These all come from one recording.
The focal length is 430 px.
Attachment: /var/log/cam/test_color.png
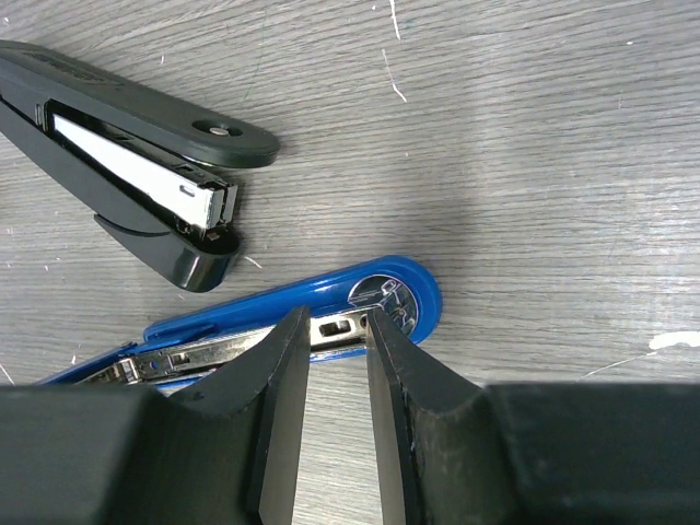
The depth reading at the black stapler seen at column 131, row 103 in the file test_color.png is 16.2 cm.
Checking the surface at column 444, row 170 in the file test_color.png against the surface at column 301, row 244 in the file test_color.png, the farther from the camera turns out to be the surface at column 301, row 244 in the file test_color.png.
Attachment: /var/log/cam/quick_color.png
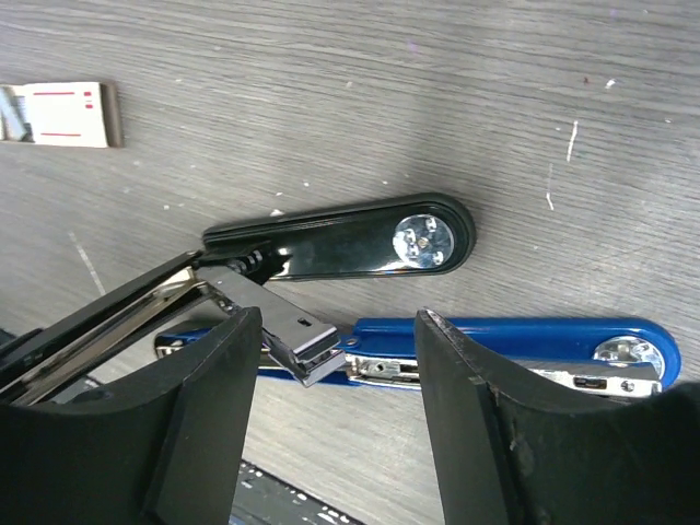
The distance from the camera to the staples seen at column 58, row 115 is 27.5 cm.
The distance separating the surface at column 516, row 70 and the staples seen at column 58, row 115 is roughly 27.5 cm.
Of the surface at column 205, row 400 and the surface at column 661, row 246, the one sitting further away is the surface at column 661, row 246.
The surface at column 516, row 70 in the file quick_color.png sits 18.3 cm from the camera.
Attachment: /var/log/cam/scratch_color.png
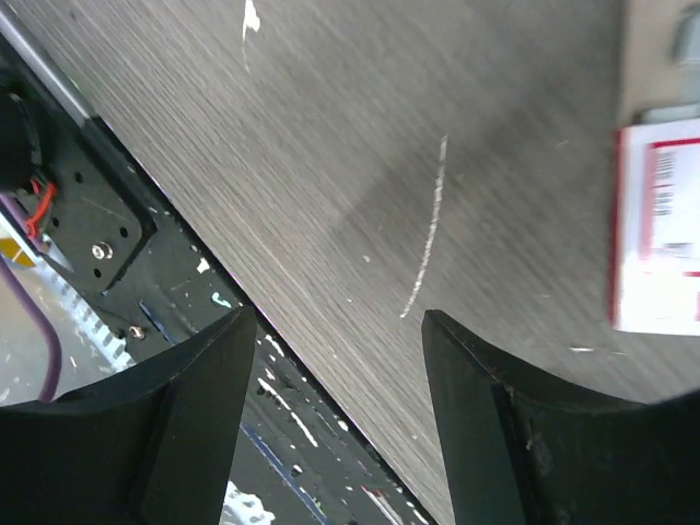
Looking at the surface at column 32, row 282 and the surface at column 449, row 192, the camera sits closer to the surface at column 449, row 192.
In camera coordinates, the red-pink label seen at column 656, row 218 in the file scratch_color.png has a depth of 14.3 cm.
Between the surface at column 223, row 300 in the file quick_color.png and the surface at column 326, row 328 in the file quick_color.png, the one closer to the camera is the surface at column 326, row 328 in the file quick_color.png.
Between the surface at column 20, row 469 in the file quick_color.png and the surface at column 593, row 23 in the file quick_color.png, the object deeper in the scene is the surface at column 593, row 23 in the file quick_color.png.
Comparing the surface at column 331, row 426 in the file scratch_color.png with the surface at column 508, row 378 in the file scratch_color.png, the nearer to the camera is the surface at column 508, row 378 in the file scratch_color.png.
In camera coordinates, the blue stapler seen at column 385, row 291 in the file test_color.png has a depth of 16.2 cm.
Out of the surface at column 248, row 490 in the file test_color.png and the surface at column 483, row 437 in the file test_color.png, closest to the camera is the surface at column 483, row 437 in the file test_color.png.
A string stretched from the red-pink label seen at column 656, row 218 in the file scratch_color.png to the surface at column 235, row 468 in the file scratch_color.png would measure 25.8 cm.
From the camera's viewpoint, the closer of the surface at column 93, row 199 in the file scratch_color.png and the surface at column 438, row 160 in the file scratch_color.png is the surface at column 438, row 160 in the file scratch_color.png.
